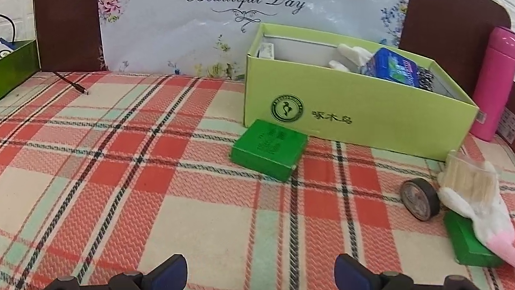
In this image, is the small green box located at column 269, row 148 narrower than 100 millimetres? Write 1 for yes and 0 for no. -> 1
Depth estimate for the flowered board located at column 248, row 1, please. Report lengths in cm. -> about 38.0 centimetres
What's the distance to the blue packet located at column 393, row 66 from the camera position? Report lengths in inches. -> about 11.4 inches
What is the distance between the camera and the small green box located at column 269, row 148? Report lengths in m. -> about 0.286 metres
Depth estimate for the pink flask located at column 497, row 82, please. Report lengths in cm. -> about 35.3 centimetres
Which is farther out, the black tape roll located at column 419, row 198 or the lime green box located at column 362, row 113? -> the lime green box
